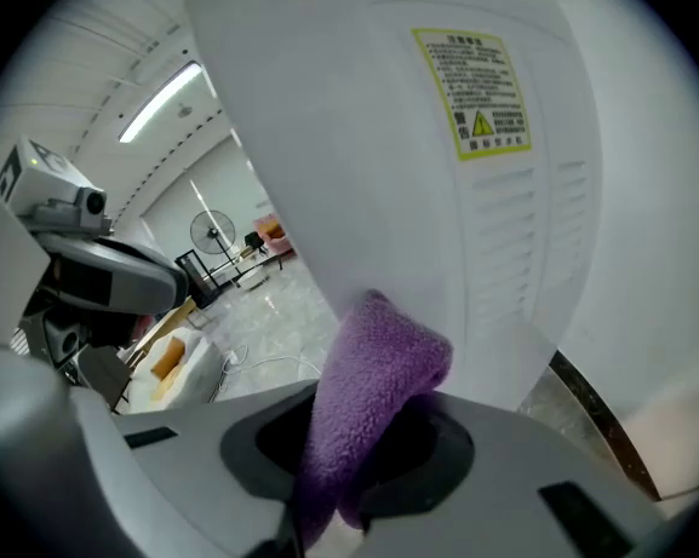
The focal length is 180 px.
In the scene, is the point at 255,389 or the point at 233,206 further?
the point at 233,206

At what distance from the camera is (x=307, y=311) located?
1373 mm

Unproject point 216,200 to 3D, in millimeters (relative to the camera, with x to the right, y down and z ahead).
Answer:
(-2526, -1514, 2931)

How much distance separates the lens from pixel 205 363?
0.988 meters

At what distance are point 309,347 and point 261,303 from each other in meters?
1.191

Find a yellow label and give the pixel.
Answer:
(477,92)

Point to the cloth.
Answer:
[374,383]

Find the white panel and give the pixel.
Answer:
[429,184]

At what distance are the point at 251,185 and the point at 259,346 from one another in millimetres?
3030

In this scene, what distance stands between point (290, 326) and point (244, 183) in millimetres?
3047

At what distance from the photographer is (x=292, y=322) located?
1.318 metres

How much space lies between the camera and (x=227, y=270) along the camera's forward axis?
3.474m

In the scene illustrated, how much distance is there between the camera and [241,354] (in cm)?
121.3

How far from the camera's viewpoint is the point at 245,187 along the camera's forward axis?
2.945 metres

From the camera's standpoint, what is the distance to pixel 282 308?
158.9 centimetres

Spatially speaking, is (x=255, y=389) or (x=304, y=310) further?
(x=304, y=310)

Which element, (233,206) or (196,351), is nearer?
(196,351)

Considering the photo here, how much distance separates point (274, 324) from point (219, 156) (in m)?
3.358

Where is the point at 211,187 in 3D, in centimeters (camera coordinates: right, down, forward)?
(-258.9, -174.9, 280.8)

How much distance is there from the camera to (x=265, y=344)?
1.201 metres
